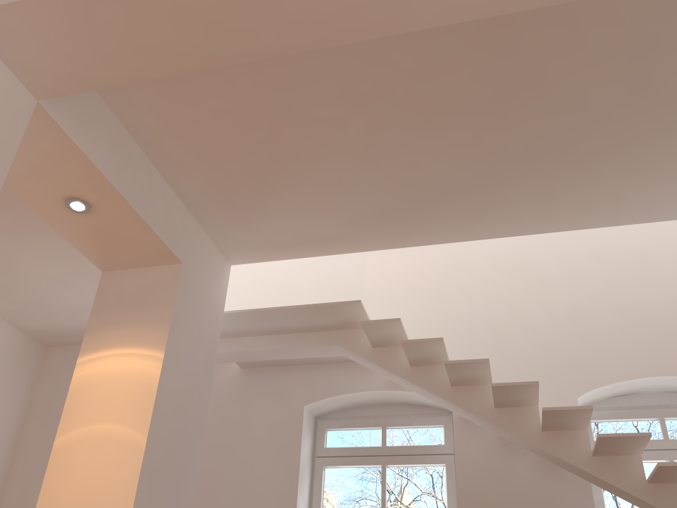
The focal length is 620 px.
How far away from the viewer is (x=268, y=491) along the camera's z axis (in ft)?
17.1

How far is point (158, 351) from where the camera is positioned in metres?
3.93

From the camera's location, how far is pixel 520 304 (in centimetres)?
553

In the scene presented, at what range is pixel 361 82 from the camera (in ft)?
11.0

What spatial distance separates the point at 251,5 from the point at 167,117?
4.32 feet

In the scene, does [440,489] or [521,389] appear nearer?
[521,389]

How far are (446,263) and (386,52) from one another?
309cm

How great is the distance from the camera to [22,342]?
632cm

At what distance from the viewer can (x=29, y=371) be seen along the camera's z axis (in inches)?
251

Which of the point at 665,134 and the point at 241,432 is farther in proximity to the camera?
the point at 241,432

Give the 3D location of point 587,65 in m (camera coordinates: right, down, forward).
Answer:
(1.27, -0.96, 3.19)

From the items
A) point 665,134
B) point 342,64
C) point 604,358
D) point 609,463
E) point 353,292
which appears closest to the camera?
point 342,64

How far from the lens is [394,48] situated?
315 cm

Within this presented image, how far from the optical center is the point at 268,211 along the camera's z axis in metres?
4.38

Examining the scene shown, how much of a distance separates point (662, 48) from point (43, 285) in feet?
16.4

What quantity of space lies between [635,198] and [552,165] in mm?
691

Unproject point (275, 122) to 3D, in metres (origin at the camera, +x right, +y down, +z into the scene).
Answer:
(-0.36, -0.76, 3.64)

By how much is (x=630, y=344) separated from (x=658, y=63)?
2705 mm

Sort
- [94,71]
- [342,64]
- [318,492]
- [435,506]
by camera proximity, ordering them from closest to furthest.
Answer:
[94,71], [342,64], [318,492], [435,506]

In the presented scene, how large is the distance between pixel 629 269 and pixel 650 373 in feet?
3.12

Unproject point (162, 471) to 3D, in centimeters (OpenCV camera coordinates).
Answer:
(-106, 131, 374)

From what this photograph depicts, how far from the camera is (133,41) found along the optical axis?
2.68 meters

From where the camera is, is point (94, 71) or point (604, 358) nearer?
point (94, 71)
